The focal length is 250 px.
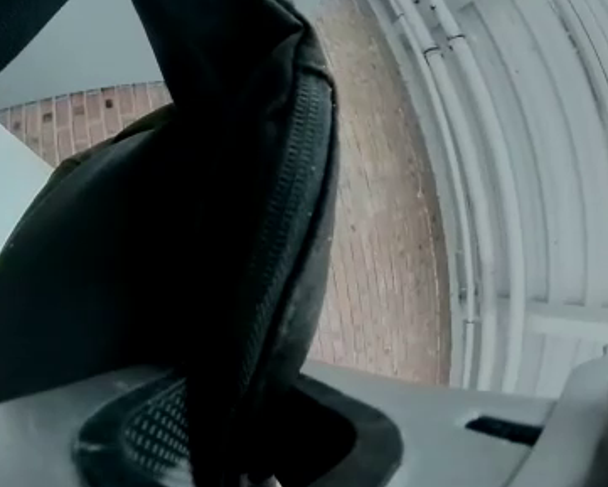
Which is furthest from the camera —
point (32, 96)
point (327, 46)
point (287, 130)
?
point (327, 46)

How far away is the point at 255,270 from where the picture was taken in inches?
2.94

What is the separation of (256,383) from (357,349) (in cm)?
124.6

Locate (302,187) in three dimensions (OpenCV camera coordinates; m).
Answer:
(0.000, -0.017, 0.077)

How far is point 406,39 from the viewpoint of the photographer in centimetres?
158.5

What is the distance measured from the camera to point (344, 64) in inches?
47.85

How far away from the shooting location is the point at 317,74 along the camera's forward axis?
77 millimetres

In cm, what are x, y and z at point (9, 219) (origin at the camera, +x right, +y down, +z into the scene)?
(-49.0, -3.2, 24.5)

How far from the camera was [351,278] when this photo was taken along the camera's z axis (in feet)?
3.855

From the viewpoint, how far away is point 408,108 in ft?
4.830

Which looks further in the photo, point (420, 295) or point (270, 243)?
point (420, 295)

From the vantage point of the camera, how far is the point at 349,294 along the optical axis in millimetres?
1171

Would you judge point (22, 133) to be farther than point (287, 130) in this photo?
Yes

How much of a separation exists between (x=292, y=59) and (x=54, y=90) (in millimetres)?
941

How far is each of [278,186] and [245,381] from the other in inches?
2.47

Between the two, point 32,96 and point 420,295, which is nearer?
point 32,96

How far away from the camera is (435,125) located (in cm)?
153.0

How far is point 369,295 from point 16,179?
133.0 centimetres

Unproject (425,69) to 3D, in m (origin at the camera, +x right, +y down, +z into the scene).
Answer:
(0.753, -0.956, 1.302)

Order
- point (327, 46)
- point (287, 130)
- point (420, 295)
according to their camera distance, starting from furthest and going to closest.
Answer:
point (420, 295) → point (327, 46) → point (287, 130)

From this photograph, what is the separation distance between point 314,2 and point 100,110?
78.1 cm

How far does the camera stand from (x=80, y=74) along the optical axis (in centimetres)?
46.4

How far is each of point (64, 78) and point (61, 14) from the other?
10.51 inches
